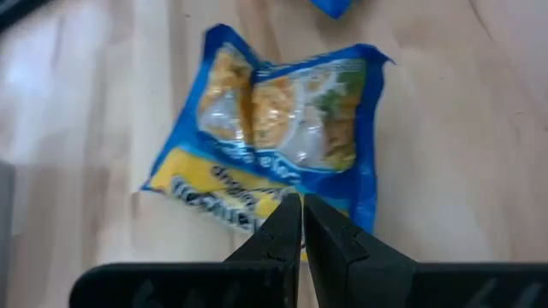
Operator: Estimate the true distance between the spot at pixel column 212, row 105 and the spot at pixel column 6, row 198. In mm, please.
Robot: ~264 mm
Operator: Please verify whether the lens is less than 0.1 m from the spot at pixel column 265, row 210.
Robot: no
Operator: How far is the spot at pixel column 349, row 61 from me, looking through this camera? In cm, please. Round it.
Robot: ~12 cm
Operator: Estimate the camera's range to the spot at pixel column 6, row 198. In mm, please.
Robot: ~272 mm
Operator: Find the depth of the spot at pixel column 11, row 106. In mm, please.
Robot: ~338 mm
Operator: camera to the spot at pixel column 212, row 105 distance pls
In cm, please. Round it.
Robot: ~16 cm
